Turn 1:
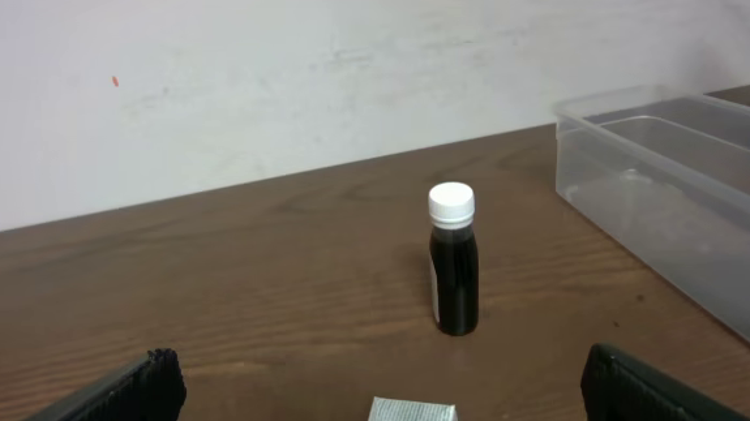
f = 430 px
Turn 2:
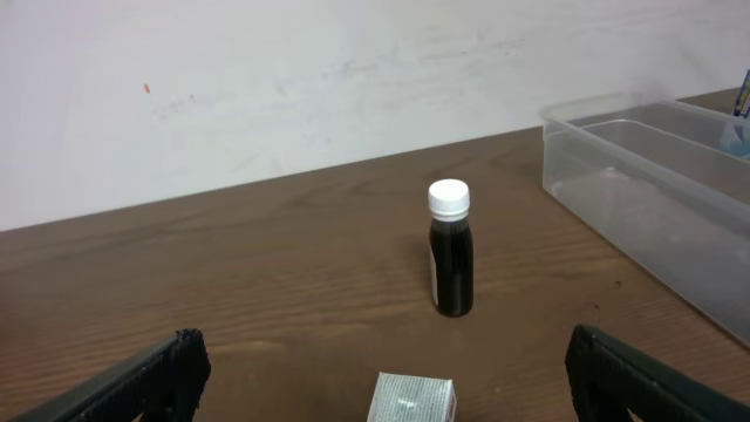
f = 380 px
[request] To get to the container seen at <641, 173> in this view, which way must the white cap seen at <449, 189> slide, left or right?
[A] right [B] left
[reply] [A]
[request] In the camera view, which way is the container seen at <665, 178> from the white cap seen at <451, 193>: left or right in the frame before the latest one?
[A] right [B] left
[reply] [A]
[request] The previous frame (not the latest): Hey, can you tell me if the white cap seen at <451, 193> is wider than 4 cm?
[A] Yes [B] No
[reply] [B]
